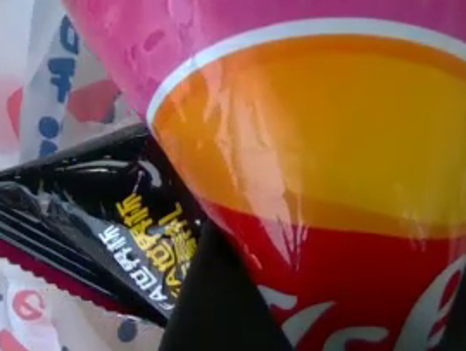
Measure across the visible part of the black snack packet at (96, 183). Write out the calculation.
True size ~ 3.7 cm
Edge pixels: (48, 281), (124, 129)
Size in the image = sqrt((124 - 48)**2 + (281 - 129)**2) = 170 px
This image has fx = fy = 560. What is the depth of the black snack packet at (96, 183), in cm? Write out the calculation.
Distance = focal length * true size / size in the image = 560 * 3.7 / 170 = 12.2 cm
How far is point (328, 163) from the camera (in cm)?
6.1
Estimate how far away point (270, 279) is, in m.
0.068
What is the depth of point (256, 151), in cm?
6.3
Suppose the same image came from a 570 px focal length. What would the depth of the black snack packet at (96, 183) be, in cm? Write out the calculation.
Distance = focal length * true size / size in the image = 570 * 3.7 / 170 = 12.4 cm
